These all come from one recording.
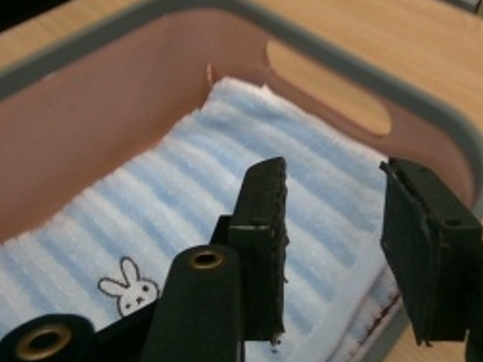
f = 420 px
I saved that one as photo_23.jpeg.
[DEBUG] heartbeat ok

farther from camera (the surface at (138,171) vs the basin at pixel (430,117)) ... surface at (138,171)
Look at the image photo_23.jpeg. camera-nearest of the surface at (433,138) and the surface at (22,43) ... surface at (433,138)
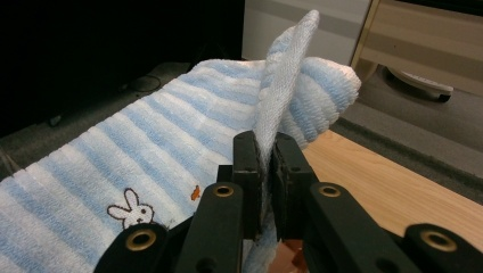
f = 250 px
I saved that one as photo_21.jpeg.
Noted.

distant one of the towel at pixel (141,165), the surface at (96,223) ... towel at pixel (141,165)
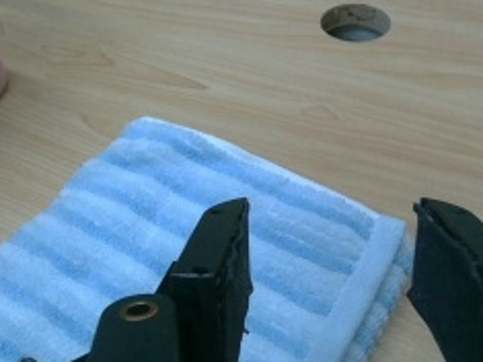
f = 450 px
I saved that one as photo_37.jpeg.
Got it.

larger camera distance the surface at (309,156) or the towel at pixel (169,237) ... surface at (309,156)
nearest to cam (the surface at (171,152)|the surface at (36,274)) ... surface at (36,274)
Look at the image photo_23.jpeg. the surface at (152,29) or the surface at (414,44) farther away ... surface at (414,44)
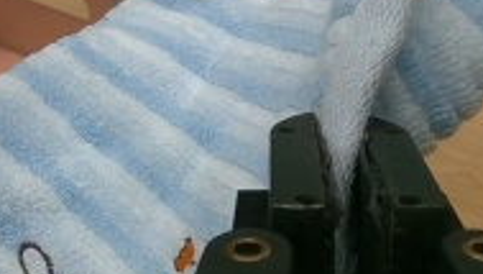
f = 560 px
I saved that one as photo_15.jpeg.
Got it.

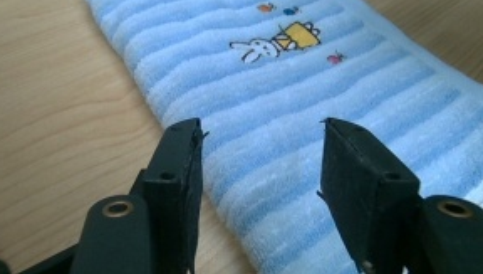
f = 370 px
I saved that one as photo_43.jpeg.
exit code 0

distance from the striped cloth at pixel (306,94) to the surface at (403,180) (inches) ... 4.9
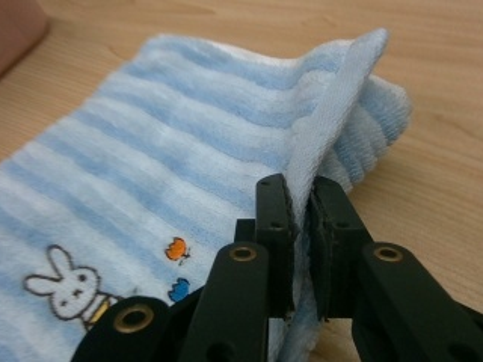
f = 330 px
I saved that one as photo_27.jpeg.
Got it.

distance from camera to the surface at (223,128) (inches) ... 5.6
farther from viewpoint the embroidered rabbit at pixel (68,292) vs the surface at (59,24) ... surface at (59,24)
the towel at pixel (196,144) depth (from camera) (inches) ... 5.5
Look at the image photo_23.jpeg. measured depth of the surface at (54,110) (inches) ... 8.6
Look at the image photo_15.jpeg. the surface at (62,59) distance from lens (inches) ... 7.0
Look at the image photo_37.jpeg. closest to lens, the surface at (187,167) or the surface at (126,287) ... surface at (126,287)
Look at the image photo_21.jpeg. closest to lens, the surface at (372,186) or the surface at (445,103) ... surface at (372,186)
